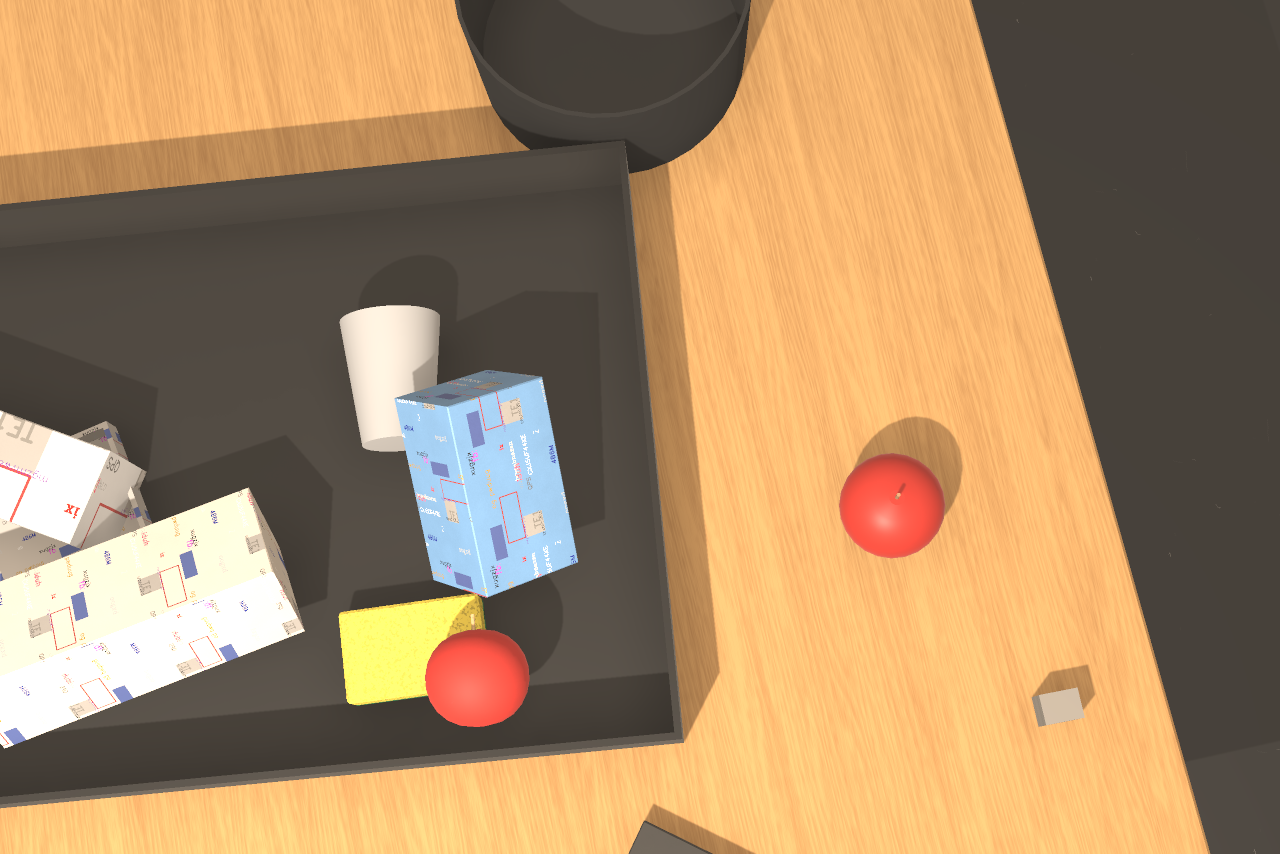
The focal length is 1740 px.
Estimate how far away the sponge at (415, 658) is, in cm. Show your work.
Actual size ~ 6.2 cm
Endpoints: (408, 603), (421, 696)
Apparent size = sqrt((421 - 408)**2 + (696 - 603)**2) = 94 px
Depth = focal length * actual size / apparent size = 1740 * 6.2 / 94 = 114.8 cm
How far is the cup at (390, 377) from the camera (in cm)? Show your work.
Actual size ~ 9.8 cm
Endpoints: (390, 305), (390, 451)
Apparent size = 451 - 305 = 146 px
Depth = focal length * actual size / apparent size = 1740 * 9.8 / 146 = 116.8 cm
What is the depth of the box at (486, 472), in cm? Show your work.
Actual size ~ 14.0 cm
Endpoints: (465, 376), (511, 587)
Apparent size = sqrt((511 - 465)**2 + (587 - 376)**2) = 216 px
Depth = focal length * actual size / apparent size = 1740 * 14.0 / 216 = 112.8 cm
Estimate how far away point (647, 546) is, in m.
1.188
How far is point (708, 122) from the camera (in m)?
1.227
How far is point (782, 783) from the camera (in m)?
1.155
